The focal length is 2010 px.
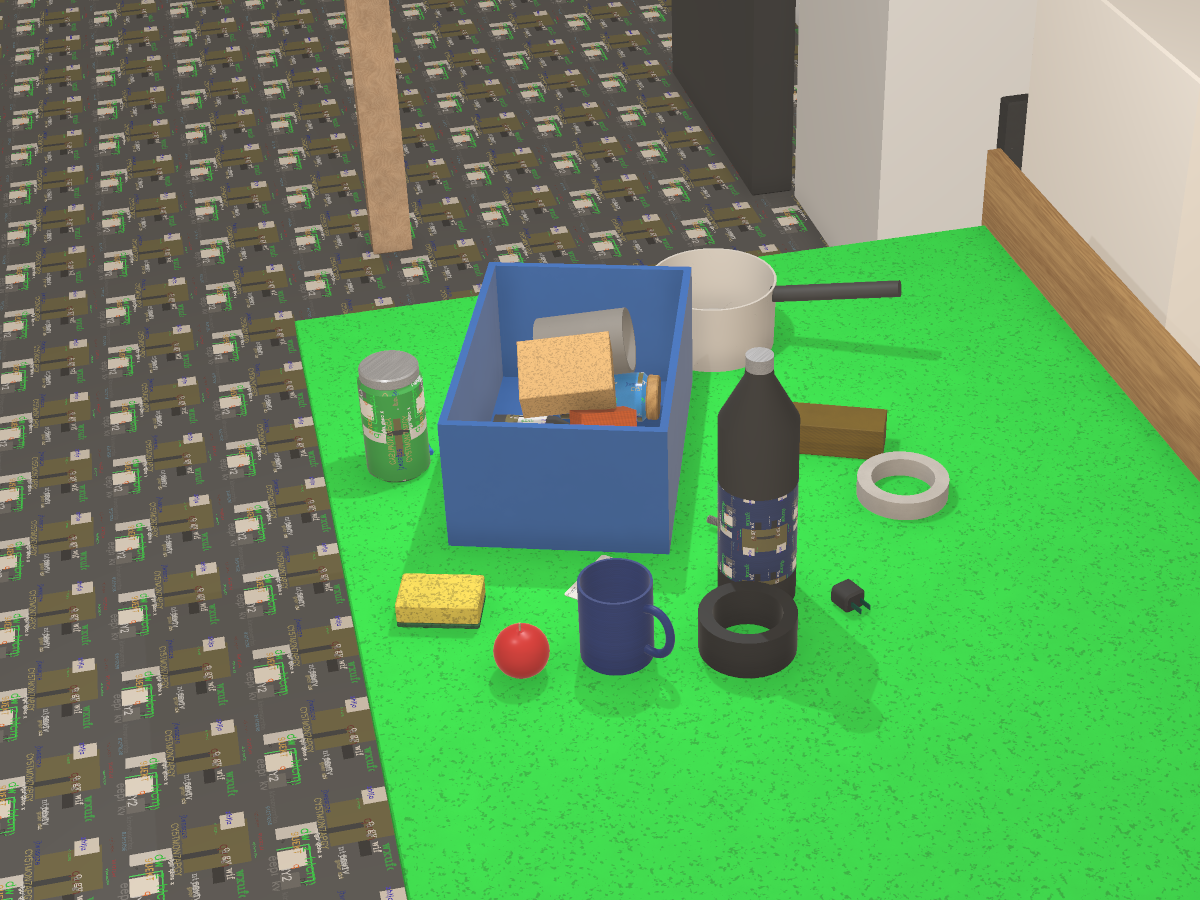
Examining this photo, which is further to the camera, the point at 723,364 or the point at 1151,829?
the point at 723,364

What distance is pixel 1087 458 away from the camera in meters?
2.460

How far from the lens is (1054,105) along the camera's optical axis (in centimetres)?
326.1

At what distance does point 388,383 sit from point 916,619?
67.8cm

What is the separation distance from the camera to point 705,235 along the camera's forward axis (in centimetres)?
438.5

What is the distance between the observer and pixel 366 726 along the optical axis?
10.149 feet

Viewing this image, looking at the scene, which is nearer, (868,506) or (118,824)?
(868,506)

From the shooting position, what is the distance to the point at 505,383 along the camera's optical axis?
8.669ft

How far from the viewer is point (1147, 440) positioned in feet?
8.165

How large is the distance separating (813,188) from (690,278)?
6.244 feet

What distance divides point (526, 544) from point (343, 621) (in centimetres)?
104.0

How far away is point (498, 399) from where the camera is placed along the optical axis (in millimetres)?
2610

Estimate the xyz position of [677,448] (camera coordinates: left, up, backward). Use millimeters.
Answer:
(-93, 2, -2400)

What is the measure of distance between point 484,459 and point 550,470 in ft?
0.250

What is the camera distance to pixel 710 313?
2.602 metres

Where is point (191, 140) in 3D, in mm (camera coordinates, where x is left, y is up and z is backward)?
(993, 752, -4876)

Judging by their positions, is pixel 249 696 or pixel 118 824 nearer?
pixel 118 824

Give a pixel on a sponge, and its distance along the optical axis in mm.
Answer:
(440, 601), 2217 mm
